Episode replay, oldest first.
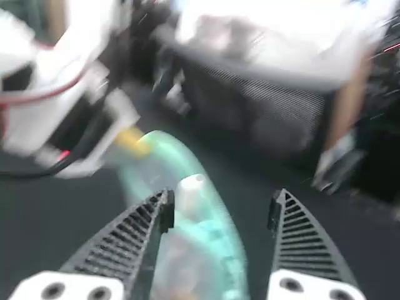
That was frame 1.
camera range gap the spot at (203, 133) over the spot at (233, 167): 9.1 centimetres
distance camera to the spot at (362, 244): 40.2 centimetres
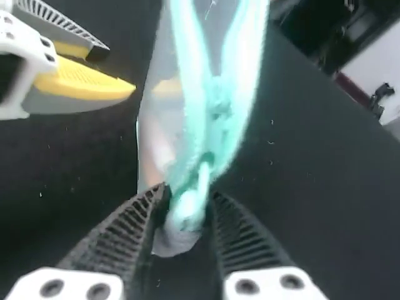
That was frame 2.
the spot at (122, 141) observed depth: 28.9 centimetres
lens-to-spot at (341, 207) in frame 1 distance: 45.9 centimetres
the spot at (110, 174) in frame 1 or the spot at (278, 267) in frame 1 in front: the spot at (278, 267) in frame 1
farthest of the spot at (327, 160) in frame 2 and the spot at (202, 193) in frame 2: the spot at (327, 160) in frame 2
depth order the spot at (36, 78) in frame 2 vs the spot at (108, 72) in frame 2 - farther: the spot at (108, 72) in frame 2
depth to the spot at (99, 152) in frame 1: 15.6 centimetres
